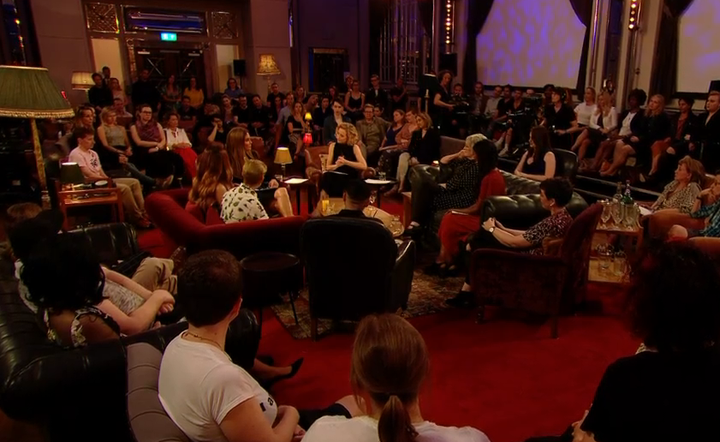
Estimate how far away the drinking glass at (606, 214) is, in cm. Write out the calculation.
Endpoints: (608, 199), (604, 229)
Physical size ≈ 25.3 cm
Size in pixels = √((608 − 604)² + (229 − 199)²) = 30 px
Focal length ≈ 530 px
Distance = focal length × physical size / size in pixels = 530 × 25.3 / 30 = 447.0 cm
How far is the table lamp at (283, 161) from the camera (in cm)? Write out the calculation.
Endpoints: (276, 150), (285, 177)
Physical size ≈ 31.3 cm
Size in pixels = √((285 − 276)² + (177 − 150)²) = 28 px
Distance = focal length × physical size / size in pixels = 530 × 31.3 / 28 = 592.5 cm
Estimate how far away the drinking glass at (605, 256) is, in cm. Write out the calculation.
Endpoints: (600, 244), (608, 268)
Physical size ≈ 22.1 cm
Size in pixels = √((608 − 600)² + (268 − 244)²) = 25 px
Distance = focal length × physical size / size in pixels = 530 × 22.1 / 25 = 468.5 cm
